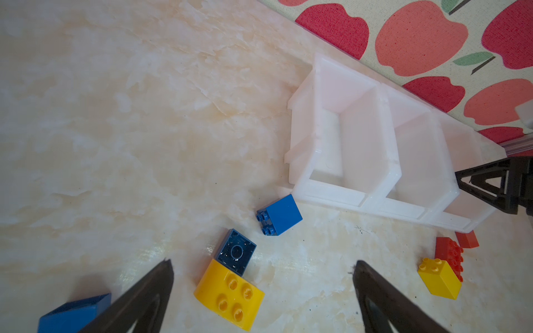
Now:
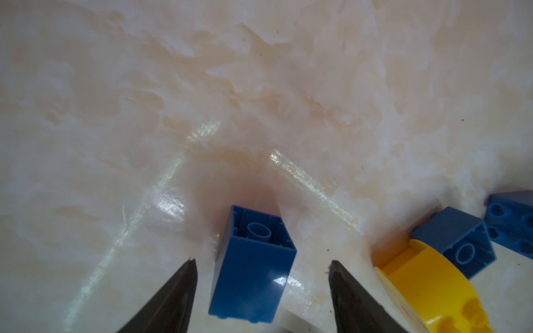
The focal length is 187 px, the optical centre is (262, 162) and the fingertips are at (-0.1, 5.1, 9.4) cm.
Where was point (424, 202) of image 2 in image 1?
[217, 233]
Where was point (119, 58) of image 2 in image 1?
out of view
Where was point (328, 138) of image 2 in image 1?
[132, 226]
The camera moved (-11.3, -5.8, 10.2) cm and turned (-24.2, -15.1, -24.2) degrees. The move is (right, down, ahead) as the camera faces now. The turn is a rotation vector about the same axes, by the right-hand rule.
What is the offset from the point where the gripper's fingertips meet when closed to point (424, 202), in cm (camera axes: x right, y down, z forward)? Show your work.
Same point in image 1: (217, 233)
Lens distortion: small
With the camera's turn undone = (217, 233) rotated by (24.2, 15.1, 24.2) degrees = (260, 139)
Shift in x = 260 - 424 = -164 px
Pixels from centre = 260 - 262 = -2 px
Depth = (focal length * move right - pixels from centre * move ahead) / shift = (187 * (-11.3) - (-2) * 10.2) / (-164) = (-2113.1 - (-20.4)) / (-164) = -2092.7 / (-164) = 12.8 cm
Right of the camera: about 11.1 cm
Down from the camera: about 2.5 cm
Offset = (right, down, depth) - fingertips = (11.1, 2.5, 12.8) - (-0.1, 5.1, 9.4) = (11.2, -2.6, 3.4) cm
Would closing now pinch that exact spot? no
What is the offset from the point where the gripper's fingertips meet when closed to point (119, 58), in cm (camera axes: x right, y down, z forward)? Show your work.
Same point in image 1: out of view, so can't triangulate
Depth: about 8.8 cm
Right of the camera: about -6.8 cm
Down from the camera: about -4.6 cm
Offset = (right, down, depth) - fingertips = (-6.8, -4.6, 8.8) - (-0.1, 5.1, 9.4) = (-6.7, -9.7, -0.6) cm
Would closing now pinch that exact spot? no
